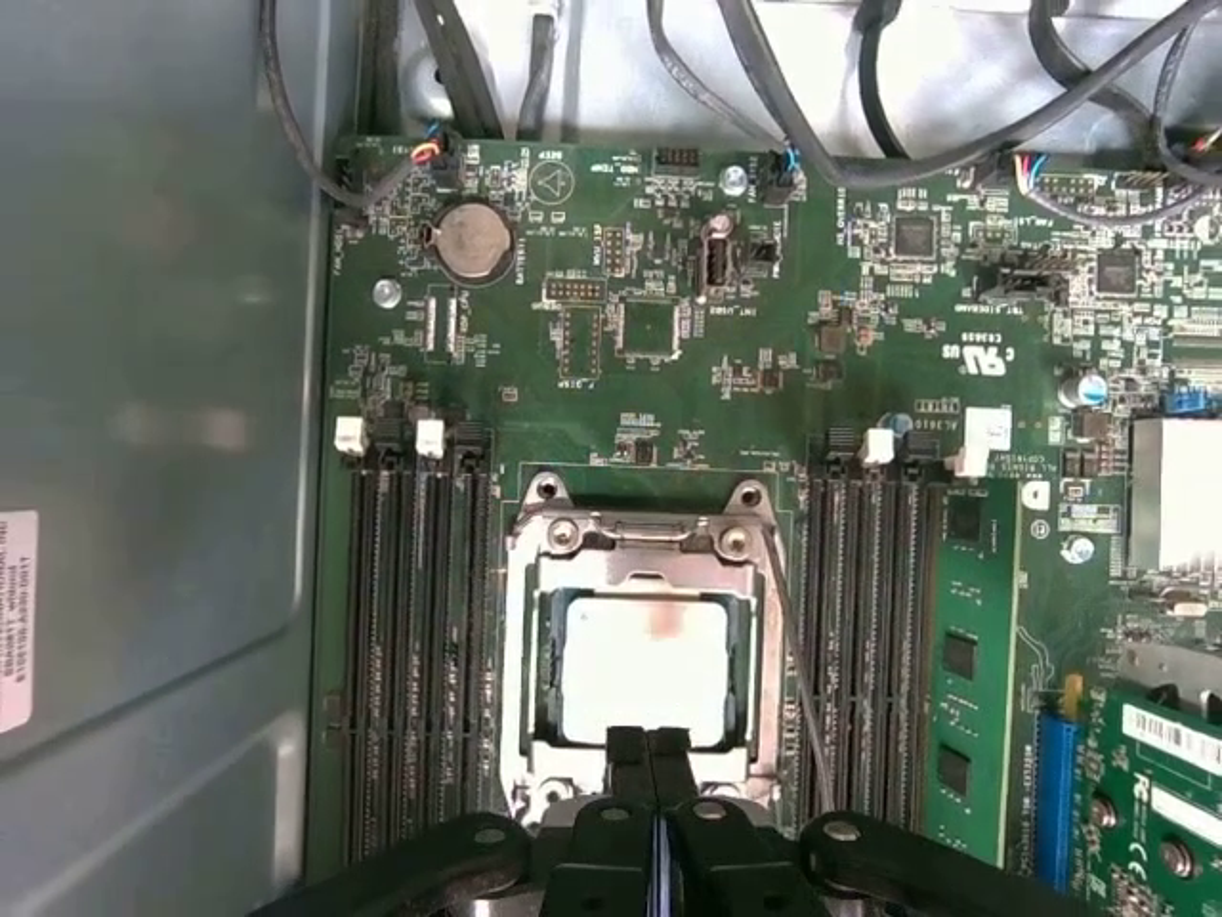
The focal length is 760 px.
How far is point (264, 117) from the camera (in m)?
0.171
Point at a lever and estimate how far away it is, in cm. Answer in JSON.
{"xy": [795, 661], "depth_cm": 20.7}
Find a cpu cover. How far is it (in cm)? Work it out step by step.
Location: (640, 547)
Endpoints: (502, 646), (783, 656)
Apparent size = √((783 − 502)² + (656 − 646)²) = 281 px
Actual size ≈ 7.7 cm
Distance = focal length × actual size / apparent size = 760 × 7.7 / 281 = 20.8 cm
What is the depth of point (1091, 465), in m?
0.210
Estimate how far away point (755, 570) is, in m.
0.203
